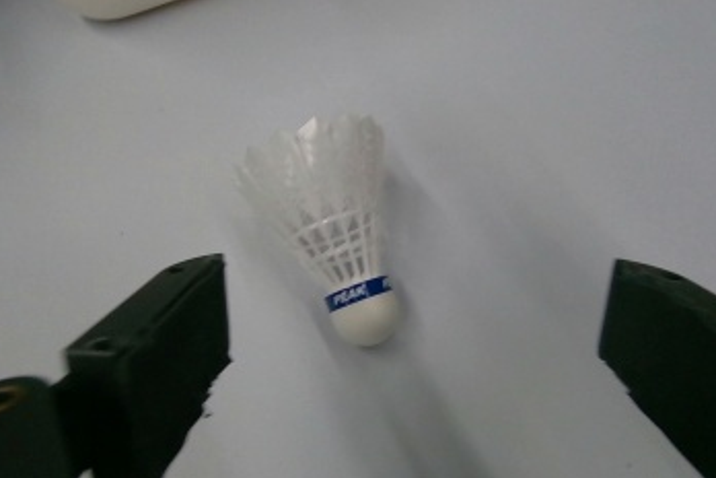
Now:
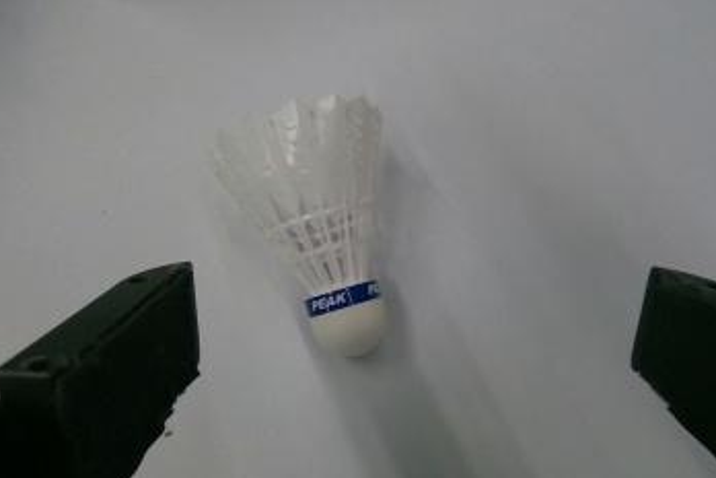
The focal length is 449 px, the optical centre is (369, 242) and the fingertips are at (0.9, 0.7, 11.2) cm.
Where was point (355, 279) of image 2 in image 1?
[371, 274]
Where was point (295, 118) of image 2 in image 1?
[316, 134]
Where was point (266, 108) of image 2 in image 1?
[289, 127]
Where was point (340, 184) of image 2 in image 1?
[355, 190]
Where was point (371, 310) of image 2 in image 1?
[385, 301]
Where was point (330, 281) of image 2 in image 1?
[349, 276]
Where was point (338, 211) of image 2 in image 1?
[355, 213]
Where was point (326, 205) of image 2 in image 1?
[344, 208]
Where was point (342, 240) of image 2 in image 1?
[358, 240]
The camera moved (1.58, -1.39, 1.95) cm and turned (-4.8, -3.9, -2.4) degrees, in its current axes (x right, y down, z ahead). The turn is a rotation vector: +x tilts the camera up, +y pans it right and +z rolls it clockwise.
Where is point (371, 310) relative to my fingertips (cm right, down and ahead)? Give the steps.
Match in image 1: (385, 301)
Lens distortion: small
With the camera's turn undone = (385, 301) rotated by (4.8, 3.9, 2.4) degrees = (414, 264)
Shift in y = 264 - 310 = -46 px
Pixels from centre = 264 - 242 = 22 px
Depth = (focal length × move down - pixels from centre × move ahead) / shift = (449 × (-1.39) - 22 × 1.95) / (-46) = (-624.11 - 42.9) / (-46) = -667.01 / (-46) = 14.5 cm
Right of the camera = (x - centre x) × depth / focal length = (371 - 369) × 14.5 / 449 = 0.1 cm
Down from the camera = (y - centre y) × depth / focal length = (310 - 242) × 14.5 / 449 = 2.2 cm
Offset = (right, down, depth) - fingertips = (0.1, 2.2, 14.5) - (0.9, 0.7, 11.2) = (-0.8, 1.5, 3.3) cm
Between the fingers? no
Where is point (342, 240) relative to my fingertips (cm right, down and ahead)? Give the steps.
Match in image 1: (358, 240)
Lens distortion: small
With the camera's turn undone = (358, 240) rotated by (4.8, 3.9, 2.4) degrees = (389, 202)
Shift in x = 389 - 342 = 47 px
Pixels from centre = 389 - 369 = 20 px
Depth = (focal length × move right - pixels from centre × move ahead) / shift = (449 × 1.58 - 20 × 1.95) / 47 = (709.42 - 39) / 47 = 670.42 / 47 = 14.3 cm
Right of the camera = (x - centre x) × depth / focal length = (342 - 369) × 14.3 / 449 = -0.9 cm
Down from the camera = (y - centre y) × depth / focal length = (240 - 242) × 14.3 / 449 = -0.1 cm
Offset = (right, down, depth) - fingertips = (-0.9, -0.1, 14.3) - (0.9, 0.7, 11.2) = (-1.8, -0.8, 3.1) cm
Between the fingers? no
